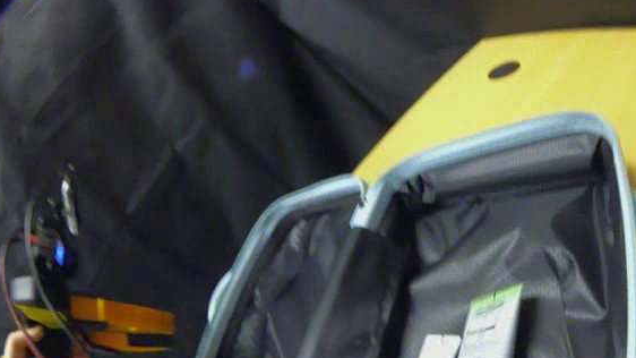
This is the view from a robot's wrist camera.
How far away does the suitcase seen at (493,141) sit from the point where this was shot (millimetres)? roughly 266 mm
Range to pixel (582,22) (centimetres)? roughly 37.3 cm
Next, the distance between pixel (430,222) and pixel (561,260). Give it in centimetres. roughly 14.4 cm
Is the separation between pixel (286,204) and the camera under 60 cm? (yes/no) yes
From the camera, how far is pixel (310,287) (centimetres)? roughly 35.3 cm
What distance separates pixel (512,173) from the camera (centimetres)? roughly 26.1 cm
